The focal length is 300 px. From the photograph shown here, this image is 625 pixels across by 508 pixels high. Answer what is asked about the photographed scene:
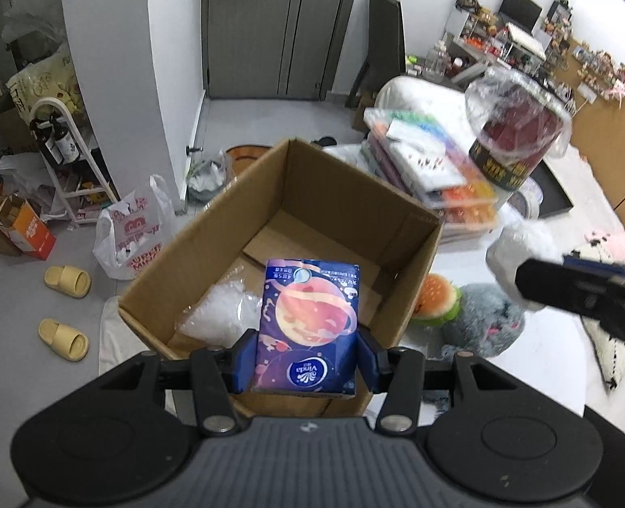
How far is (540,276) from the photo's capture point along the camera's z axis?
9.3cm

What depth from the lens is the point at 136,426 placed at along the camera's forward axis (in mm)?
50

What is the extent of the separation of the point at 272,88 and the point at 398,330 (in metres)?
1.834

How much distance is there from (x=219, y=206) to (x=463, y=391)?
187mm

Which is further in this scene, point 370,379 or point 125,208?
point 125,208

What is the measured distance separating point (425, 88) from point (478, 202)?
1.100m

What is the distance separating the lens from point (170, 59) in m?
0.761

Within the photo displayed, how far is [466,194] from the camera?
32.8cm

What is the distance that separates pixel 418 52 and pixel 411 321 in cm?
186.5

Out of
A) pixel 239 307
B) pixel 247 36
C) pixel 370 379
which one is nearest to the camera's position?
pixel 370 379

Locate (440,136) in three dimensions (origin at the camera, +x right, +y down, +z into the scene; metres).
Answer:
(0.185, -0.171, 0.386)

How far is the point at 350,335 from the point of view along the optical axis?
0.140 meters

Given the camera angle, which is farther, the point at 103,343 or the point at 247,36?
the point at 247,36

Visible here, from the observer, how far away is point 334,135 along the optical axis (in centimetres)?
156.2

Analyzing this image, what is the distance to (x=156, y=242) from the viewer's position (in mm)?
898

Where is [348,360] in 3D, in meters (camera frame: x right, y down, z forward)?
(0.017, 0.050, 0.134)

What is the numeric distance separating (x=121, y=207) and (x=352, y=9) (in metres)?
1.495

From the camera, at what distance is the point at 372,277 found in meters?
0.300

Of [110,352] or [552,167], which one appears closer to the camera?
[110,352]

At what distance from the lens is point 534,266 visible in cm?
9.7

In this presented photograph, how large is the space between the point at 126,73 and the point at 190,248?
755 mm

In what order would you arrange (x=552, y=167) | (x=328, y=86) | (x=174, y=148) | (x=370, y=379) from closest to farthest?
1. (x=370, y=379)
2. (x=174, y=148)
3. (x=552, y=167)
4. (x=328, y=86)

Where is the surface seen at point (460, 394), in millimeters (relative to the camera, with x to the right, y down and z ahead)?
(41, 38, 70)
